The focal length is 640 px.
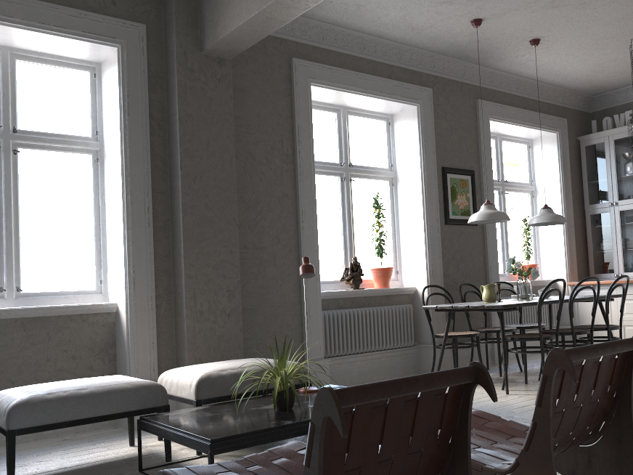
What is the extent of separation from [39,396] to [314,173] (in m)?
3.13

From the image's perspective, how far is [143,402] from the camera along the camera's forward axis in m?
3.56

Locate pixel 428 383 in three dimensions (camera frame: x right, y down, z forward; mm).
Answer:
(270, 351, 1530)

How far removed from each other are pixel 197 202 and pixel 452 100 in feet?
11.2

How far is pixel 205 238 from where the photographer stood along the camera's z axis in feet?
16.0

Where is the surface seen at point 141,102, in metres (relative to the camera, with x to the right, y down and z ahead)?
(-1.29, -1.00, 4.87)

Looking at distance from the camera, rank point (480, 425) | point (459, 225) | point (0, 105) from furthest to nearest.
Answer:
1. point (459, 225)
2. point (0, 105)
3. point (480, 425)

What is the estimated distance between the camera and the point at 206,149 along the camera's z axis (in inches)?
195

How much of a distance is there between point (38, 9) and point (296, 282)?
279 centimetres

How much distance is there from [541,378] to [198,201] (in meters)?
3.43

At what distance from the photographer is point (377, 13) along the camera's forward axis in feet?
18.5

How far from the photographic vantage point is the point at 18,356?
4436mm

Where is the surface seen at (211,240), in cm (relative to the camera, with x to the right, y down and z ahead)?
(-79, 2, 491)

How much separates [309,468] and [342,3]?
473cm

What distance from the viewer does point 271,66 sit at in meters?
5.62

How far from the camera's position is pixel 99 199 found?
5.03m

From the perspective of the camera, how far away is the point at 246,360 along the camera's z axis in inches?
169

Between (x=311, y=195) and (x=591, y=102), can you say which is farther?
(x=591, y=102)

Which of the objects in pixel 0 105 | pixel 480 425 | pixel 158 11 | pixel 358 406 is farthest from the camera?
pixel 158 11

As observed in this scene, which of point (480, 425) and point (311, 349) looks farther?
point (311, 349)

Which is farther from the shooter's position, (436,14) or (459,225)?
(459,225)

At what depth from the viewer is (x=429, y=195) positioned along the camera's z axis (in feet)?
21.6

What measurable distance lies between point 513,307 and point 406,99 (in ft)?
8.17
